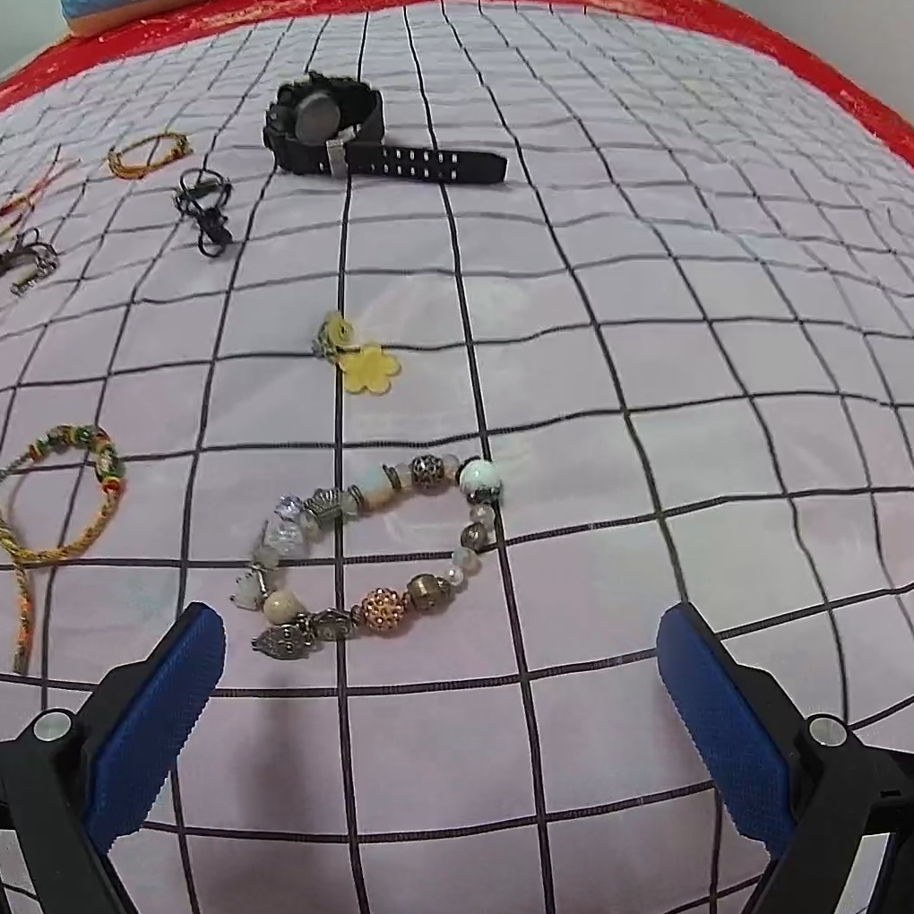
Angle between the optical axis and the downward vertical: 32°
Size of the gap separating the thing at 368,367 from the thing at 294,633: 31 mm
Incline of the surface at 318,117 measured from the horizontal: 88°
